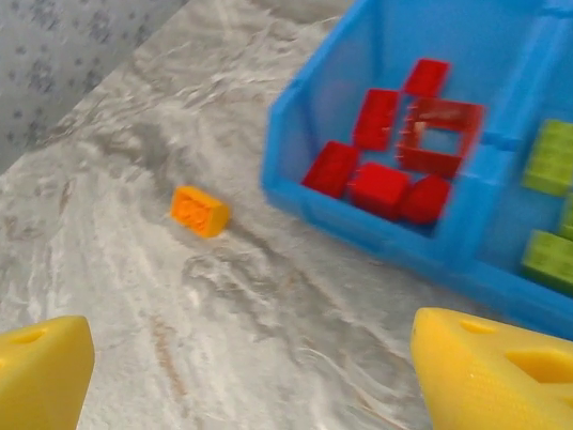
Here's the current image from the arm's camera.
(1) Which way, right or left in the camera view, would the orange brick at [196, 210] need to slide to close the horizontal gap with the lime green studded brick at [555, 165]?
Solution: right
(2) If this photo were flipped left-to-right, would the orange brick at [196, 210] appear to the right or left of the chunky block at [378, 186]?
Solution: right
